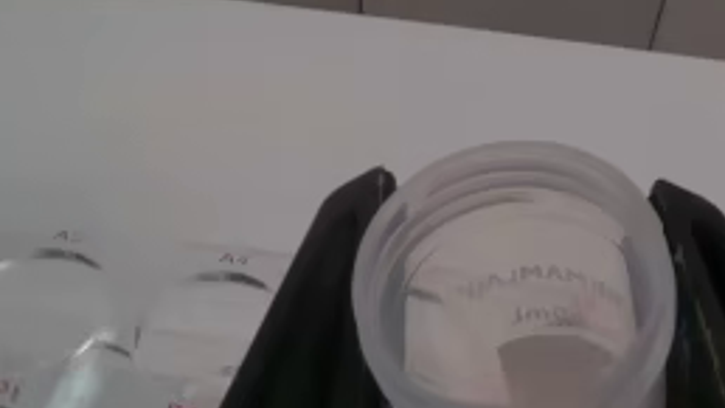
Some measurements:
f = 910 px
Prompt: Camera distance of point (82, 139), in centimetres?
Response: Roughly 31.2cm.

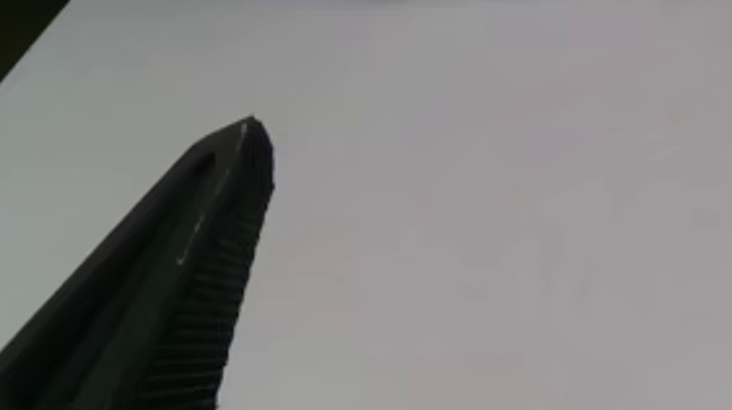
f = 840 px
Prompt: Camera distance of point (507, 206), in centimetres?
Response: Roughly 33.1cm.

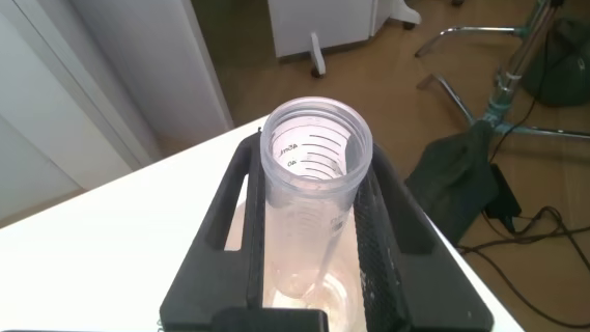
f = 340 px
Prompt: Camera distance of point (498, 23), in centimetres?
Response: Roughly 142.9cm.

